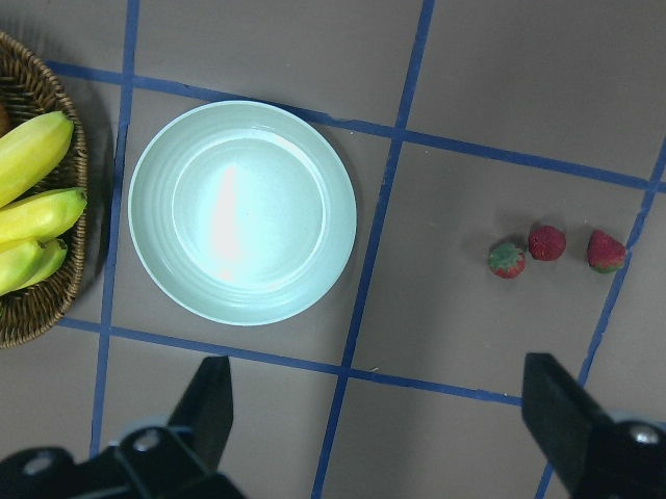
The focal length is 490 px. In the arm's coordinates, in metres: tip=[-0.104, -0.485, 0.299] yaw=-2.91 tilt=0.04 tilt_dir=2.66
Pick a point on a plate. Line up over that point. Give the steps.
Plate: pixel (241, 205)
Going straight down, the gripper lands at: (352, 220)
Error right in the image ≈ -0.098 m
Error up in the image ≈ 0.014 m
Image right, in the arm's axes = (cos(yaw), sin(yaw)) = (cos(-2.91), sin(-2.91)) = (-0.973, -0.230)
Image up, in the arm's axes = (-sin(yaw), cos(yaw)) = (0.230, -0.973)
Move = error right · image right + error up · image up = -0.098 · (-0.973, -0.230) + 0.014 · (0.230, -0.973) = (0.099, 0.009) m
New position = tip + move = (-0.104, -0.485) + (0.099, 0.009) = (-0.005, -0.476) m
Distance to move = √(0.099² + 0.009²) = 0.099 m
Already lined up (within 0.02 m)? 0.099 ≥ 0.02, so no
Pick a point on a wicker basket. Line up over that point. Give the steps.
Wicker basket: pixel (31, 90)
Going straight down, the gripper lands at: (352, 220)
Error right in the image ≈ -0.266 m
Error up in the image ≈ 0.115 m
Image right, in the arm's axes = (cos(yaw), sin(yaw)) = (cos(-2.91), sin(-2.91)) = (-0.973, -0.230)
Image up, in the arm's axes = (-sin(yaw), cos(yaw)) = (0.230, -0.973)
Move = error right · image right + error up · image up = -0.266 · (-0.973, -0.230) + 0.115 · (0.230, -0.973) = (0.285, -0.051) m
New position = tip + move = (-0.104, -0.485) + (0.285, -0.051) = (0.181, -0.536) m
Distance to move = √(0.285² + (-0.051)²) = 0.290 m
Already lined up (within 0.02 m)? 0.290 ≥ 0.02, so no
